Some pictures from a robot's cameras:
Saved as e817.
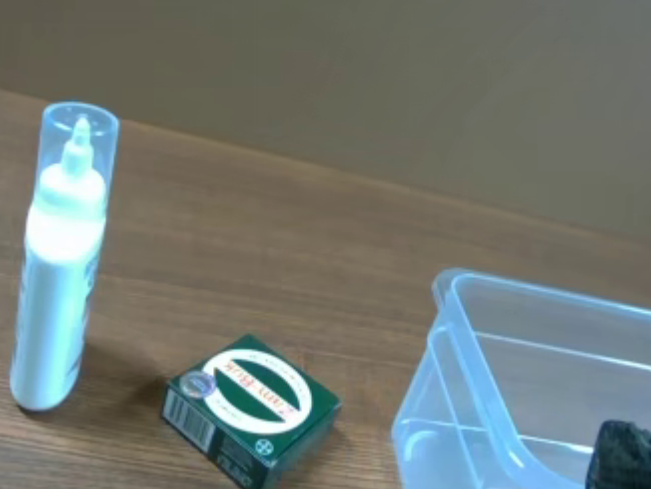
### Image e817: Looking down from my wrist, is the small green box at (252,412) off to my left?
yes

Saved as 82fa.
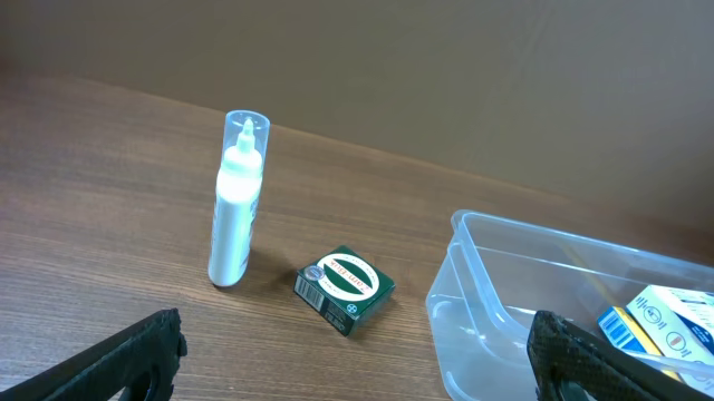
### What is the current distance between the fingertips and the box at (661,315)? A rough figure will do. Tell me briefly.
37 cm in a straight line.

